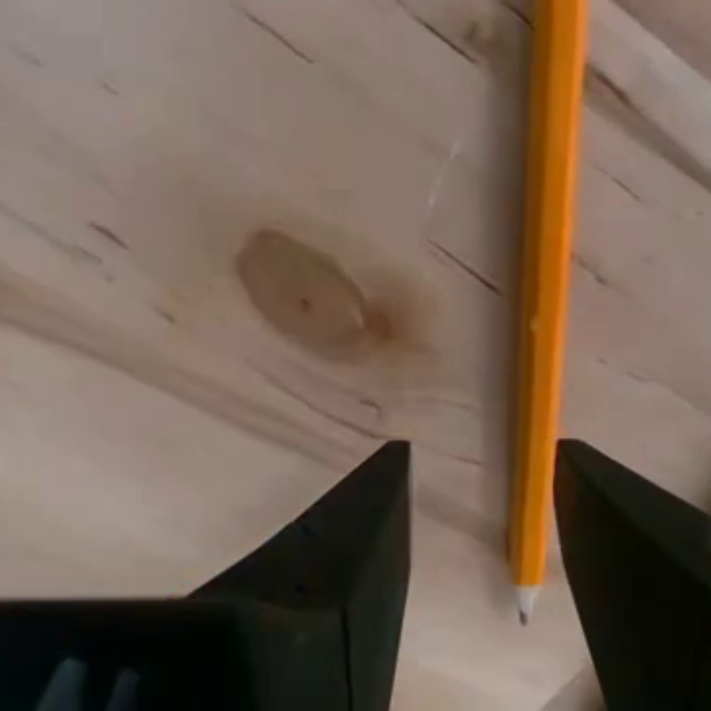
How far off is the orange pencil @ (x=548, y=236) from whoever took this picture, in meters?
0.106 metres.
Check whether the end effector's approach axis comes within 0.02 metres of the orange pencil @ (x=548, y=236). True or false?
False.
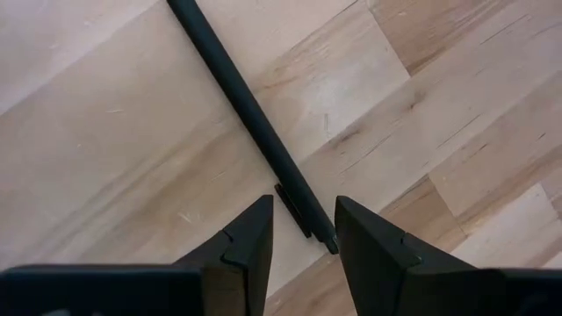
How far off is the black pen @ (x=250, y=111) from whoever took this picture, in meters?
0.123 metres.
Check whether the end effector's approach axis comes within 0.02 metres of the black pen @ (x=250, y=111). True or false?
False.
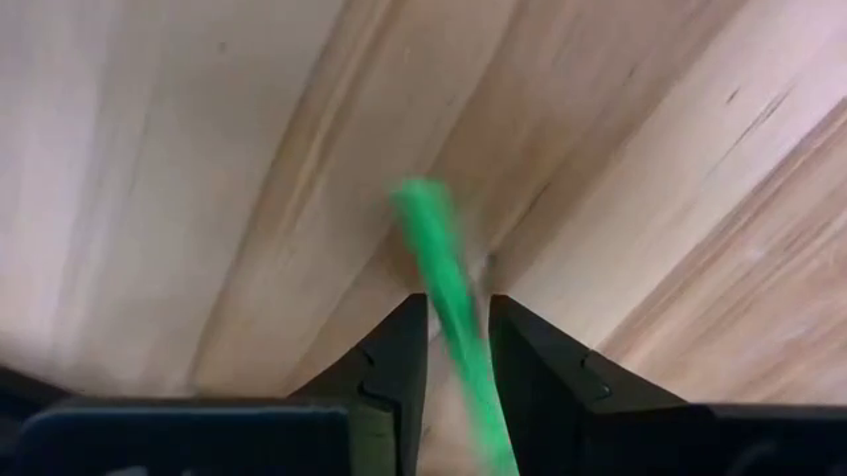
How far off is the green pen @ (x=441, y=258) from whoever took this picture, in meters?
0.108 metres.
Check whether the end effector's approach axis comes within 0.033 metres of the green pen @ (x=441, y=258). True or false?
True.
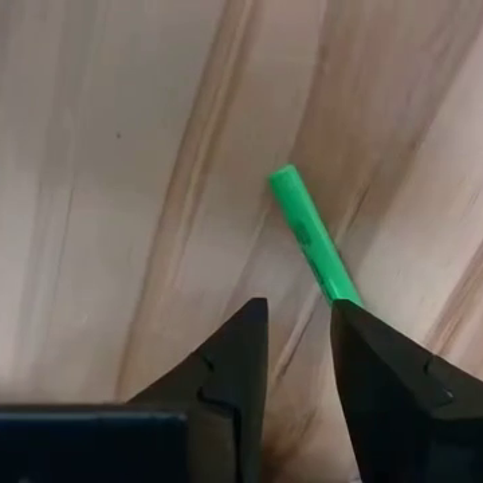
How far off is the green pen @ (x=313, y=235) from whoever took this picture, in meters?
0.136 metres.
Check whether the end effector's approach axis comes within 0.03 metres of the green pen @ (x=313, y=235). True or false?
True.
